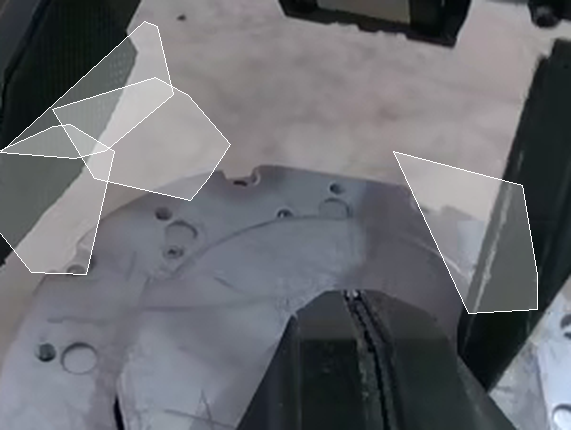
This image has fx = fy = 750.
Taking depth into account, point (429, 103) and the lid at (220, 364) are 13.0 cm apart.
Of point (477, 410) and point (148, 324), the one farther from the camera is point (148, 324).
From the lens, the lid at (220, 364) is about 10.6 cm away.
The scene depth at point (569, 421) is 10.7 cm.
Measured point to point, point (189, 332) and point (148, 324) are 0.6 cm apart.
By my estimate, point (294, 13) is 13.9 cm from the camera.
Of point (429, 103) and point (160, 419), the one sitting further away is point (429, 103).
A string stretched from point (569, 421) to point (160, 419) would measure 5.8 cm.
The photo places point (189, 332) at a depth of 11.0 cm.
